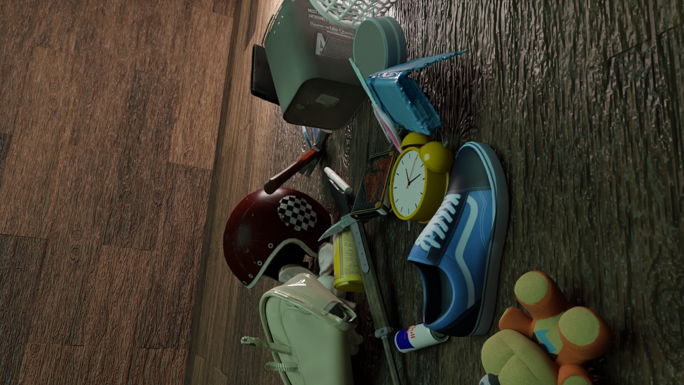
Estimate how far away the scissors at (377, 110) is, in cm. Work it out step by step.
Opposite edges: (349, 58), (401, 151)
Physical size across the view: about 17.1 cm
Size in the image = sqrt((401 - 349)^2 + (151 - 58)^2) = 107 px
Focal length: about 490 px
Depth = focal length * physical size / size in the image = 490 * 17.1 / 107 = 78.3 cm
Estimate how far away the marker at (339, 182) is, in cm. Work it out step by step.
Opposite edges: (324, 168), (350, 193)
Physical size across the view: about 8.0 cm
Size in the image = sqrt((350 - 324)^2 + (193 - 168)^2) = 36 px
Depth = focal length * physical size / size in the image = 490 * 8.0 / 36 = 108.9 cm
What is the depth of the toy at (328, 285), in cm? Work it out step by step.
Opposite edges: (299, 265), (352, 354)
Physical size across the view: about 19.5 cm
Size in the image = sqrt((352 - 299)^2 + (354 - 265)^2) = 104 px
Depth = focal length * physical size / size in the image = 490 * 19.5 / 104 = 91.9 cm
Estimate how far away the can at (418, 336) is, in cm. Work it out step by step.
Opposite edges: (398, 350), (448, 335)
Physical size across the view: about 7.1 cm
Size in the image = sqrt((448 - 398)^2 + (350 - 335)^2) = 52 px
Depth = focal length * physical size / size in the image = 490 * 7.1 / 52 = 66.9 cm
